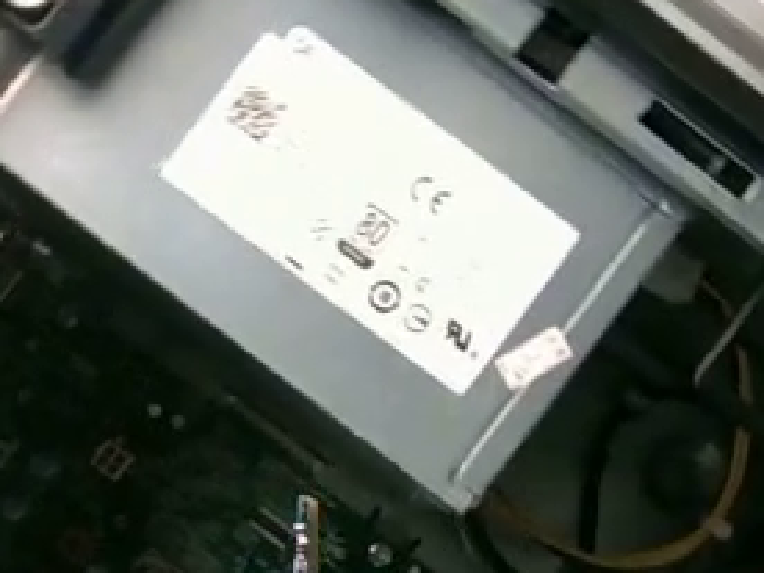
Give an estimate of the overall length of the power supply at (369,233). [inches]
My estimate is 4.5 in.
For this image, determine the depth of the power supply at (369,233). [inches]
About 9.0 in from the camera.
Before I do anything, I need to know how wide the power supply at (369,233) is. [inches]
Somewhere near 3.1 in.
